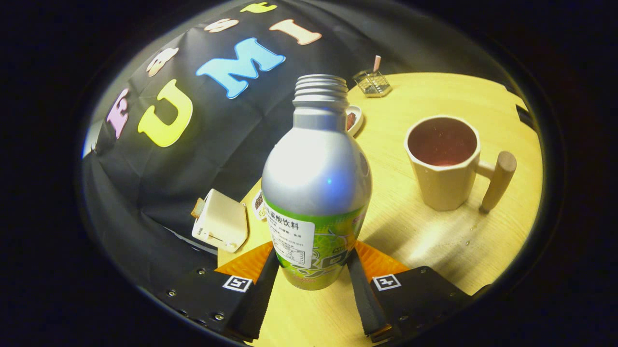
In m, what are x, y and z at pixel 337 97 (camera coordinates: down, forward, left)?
(-0.047, 0.068, -0.012)

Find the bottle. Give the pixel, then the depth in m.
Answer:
(316, 193), 0.068 m

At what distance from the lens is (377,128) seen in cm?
35.1

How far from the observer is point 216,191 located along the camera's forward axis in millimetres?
457

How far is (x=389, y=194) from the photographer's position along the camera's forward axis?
0.737ft

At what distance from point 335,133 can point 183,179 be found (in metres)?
0.78

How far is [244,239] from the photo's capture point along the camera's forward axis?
0.38 m

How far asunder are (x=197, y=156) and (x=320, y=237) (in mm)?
716

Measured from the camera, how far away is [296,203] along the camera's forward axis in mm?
70

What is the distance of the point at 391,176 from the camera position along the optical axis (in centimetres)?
24.5

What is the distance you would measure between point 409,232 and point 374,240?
51 millimetres

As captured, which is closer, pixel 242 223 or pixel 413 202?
pixel 413 202

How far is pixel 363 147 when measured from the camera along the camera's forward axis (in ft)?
1.12

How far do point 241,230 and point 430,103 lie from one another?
0.63m

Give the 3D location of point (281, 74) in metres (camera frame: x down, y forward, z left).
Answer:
(-0.560, 0.569, 0.152)

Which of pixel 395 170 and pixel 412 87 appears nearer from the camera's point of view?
pixel 395 170

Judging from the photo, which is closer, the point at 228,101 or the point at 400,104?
the point at 400,104

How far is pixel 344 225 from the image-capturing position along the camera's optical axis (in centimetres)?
7.9

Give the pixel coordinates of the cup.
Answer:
(446,164)
